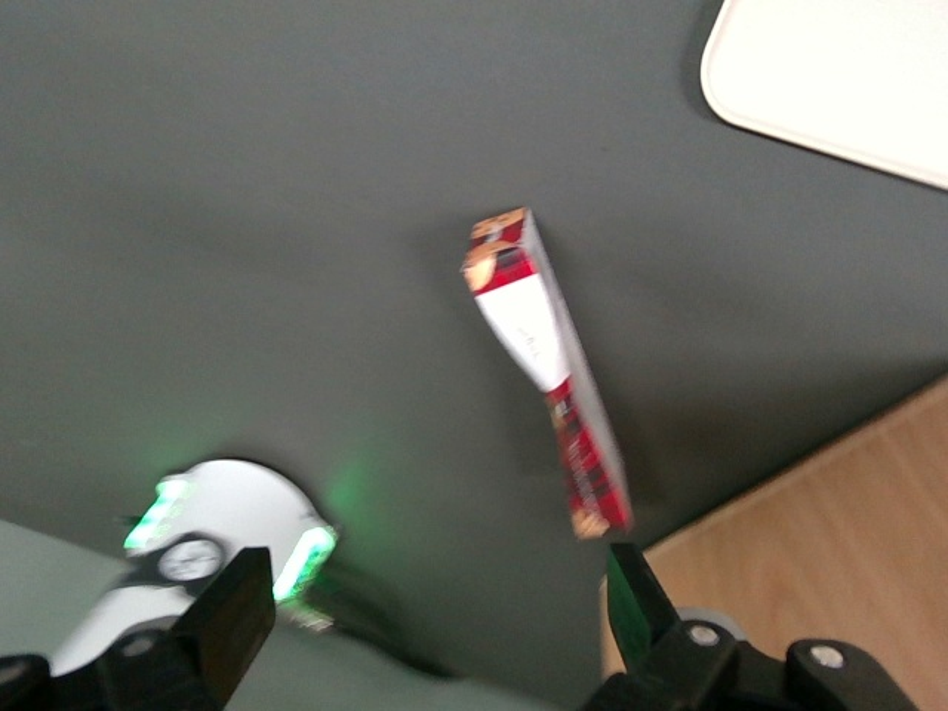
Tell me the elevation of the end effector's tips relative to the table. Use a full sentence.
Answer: The tool tip's height over the table is 28.7 centimeters.
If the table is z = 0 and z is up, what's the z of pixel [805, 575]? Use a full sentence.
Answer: Pixel [805, 575] is 10.0 centimeters above the table.
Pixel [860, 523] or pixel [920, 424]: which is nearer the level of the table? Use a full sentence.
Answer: Of pixel [860, 523] and pixel [920, 424], pixel [920, 424] is lower.
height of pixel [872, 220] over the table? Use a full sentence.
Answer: Pixel [872, 220] is 0.0 centimeters above the table.
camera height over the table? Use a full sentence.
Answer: The camera is 39.4 centimeters above the table.
